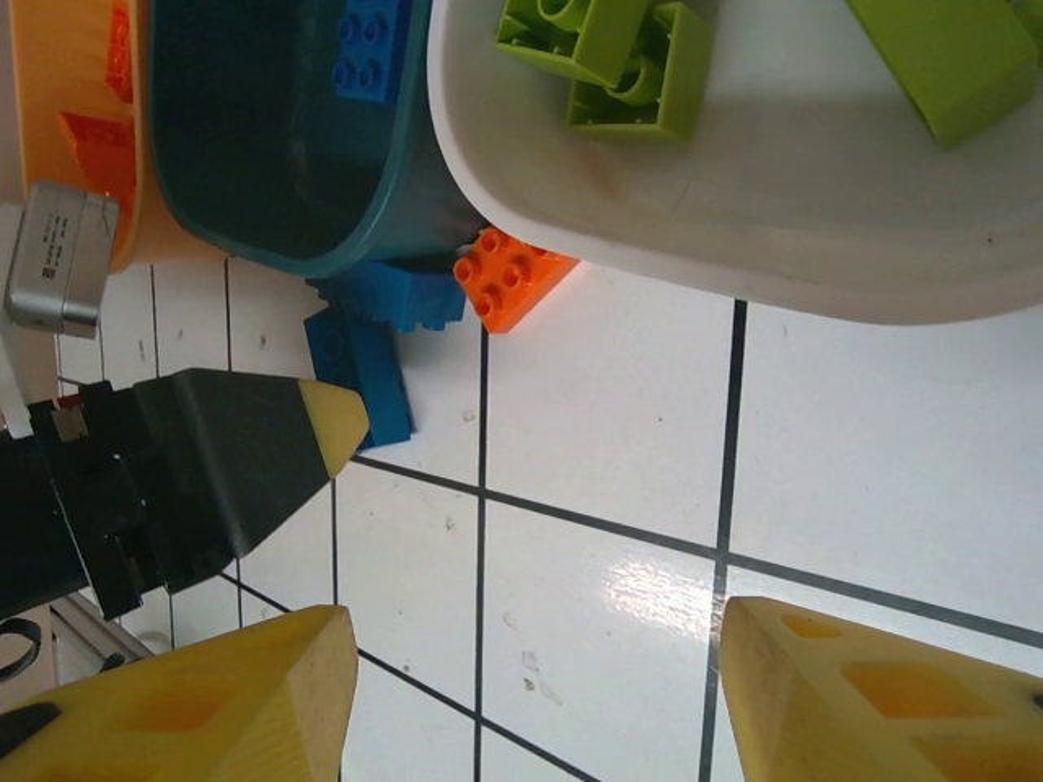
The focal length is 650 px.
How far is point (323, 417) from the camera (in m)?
0.215
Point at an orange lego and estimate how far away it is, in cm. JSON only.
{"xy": [506, 276], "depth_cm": 22.5}
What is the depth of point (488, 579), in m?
0.262
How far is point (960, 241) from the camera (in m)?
0.153
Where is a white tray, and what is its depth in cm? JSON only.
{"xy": [812, 199], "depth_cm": 17.2}
